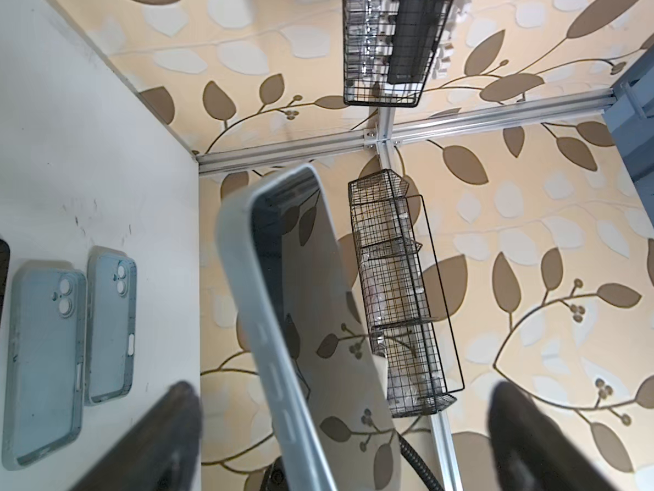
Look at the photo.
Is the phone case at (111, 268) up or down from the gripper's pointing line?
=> Down
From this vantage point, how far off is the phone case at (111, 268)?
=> 17.3 in
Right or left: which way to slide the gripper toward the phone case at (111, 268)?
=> Left
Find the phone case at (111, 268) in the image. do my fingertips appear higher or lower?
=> Lower
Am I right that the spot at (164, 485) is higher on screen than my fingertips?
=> No
